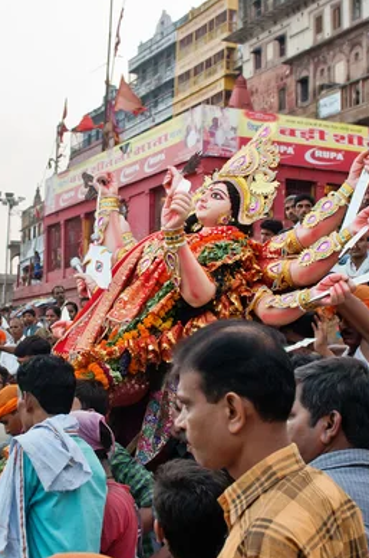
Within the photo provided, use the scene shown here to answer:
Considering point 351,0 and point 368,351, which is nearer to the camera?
point 368,351

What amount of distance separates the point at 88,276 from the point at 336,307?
1776 mm

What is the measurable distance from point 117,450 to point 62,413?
689 mm

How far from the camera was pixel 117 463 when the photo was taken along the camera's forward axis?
11.5ft

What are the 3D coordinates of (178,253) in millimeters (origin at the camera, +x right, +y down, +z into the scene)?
(-27, -116, 3868)

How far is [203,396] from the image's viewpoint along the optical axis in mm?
1665

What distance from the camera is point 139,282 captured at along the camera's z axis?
437cm

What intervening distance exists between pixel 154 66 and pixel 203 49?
7.61 metres

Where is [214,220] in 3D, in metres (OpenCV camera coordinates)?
(0.16, -0.32, 4.57)

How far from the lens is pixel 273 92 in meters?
34.1

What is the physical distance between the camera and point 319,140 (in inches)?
702

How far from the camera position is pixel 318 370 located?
231cm

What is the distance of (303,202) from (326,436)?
5857mm

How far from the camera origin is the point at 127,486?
10.0 feet

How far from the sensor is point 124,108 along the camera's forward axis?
24077 millimetres

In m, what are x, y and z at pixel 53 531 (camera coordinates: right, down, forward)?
(-0.42, 0.80, 2.61)

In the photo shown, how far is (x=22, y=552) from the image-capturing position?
8.48 feet

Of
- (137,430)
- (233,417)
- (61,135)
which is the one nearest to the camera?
(233,417)

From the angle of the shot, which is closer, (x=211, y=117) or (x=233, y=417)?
(x=233, y=417)

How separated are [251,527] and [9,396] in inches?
137

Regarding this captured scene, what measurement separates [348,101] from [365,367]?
26087 mm

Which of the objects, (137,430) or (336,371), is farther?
(137,430)

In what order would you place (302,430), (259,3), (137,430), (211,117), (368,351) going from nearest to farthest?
1. (302,430)
2. (368,351)
3. (137,430)
4. (211,117)
5. (259,3)
